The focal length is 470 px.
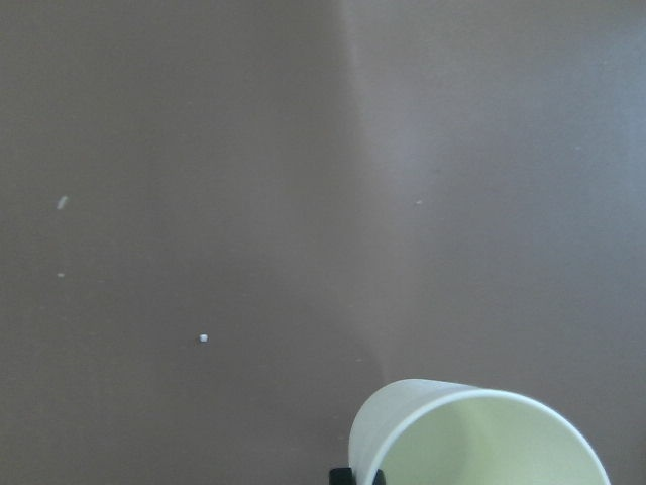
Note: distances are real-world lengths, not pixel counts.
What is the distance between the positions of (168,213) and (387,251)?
0.394 feet

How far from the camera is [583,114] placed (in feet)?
1.001

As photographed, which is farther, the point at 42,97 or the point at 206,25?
the point at 206,25

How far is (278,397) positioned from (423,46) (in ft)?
0.740

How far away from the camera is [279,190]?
25.9 cm

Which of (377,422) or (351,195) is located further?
(351,195)

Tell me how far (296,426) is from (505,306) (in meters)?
0.135

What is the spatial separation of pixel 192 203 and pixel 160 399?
0.100 m

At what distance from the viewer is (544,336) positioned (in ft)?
0.887

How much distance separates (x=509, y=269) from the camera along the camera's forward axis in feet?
0.901

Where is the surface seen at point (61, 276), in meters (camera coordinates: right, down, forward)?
(-0.129, 0.015, 0.231)

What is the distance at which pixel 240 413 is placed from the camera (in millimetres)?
233

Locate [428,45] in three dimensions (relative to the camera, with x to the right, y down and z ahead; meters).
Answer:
(0.066, -0.125, 0.294)

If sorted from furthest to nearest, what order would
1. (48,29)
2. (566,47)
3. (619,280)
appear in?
(566,47)
(619,280)
(48,29)

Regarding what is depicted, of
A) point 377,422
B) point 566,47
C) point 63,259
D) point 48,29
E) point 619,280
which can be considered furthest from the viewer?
point 566,47

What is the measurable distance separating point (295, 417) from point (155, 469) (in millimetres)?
70

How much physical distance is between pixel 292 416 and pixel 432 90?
0.677 ft

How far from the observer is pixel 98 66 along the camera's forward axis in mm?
255

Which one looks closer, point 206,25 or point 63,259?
point 63,259

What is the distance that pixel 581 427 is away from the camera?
263 mm

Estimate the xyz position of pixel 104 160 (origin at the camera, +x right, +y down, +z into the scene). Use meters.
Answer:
(-0.115, -0.045, 0.246)

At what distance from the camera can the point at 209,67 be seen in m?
0.266

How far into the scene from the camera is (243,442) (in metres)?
0.231
